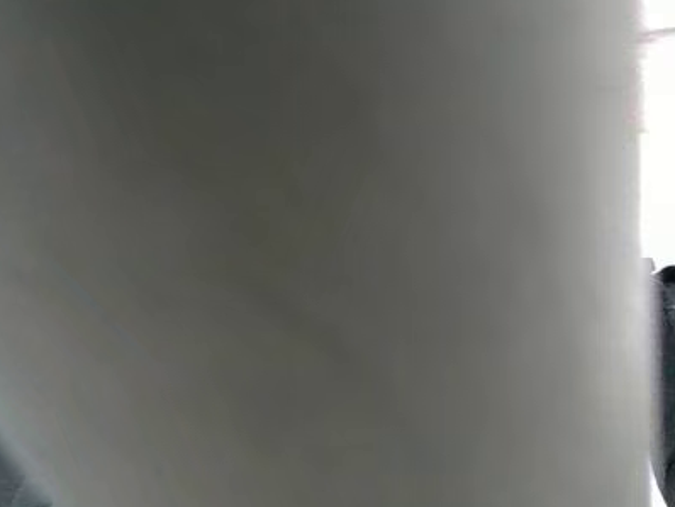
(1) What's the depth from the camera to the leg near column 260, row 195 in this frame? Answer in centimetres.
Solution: That's 3.7cm.
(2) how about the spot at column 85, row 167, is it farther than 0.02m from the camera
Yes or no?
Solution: yes
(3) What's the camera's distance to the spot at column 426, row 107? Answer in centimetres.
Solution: Close to 3.6cm.
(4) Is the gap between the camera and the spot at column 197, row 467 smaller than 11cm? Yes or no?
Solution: yes
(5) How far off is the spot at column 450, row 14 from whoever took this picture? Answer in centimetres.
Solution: Looks like 3.4cm.
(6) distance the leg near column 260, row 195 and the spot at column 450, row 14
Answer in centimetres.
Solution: Just about 1.4cm.
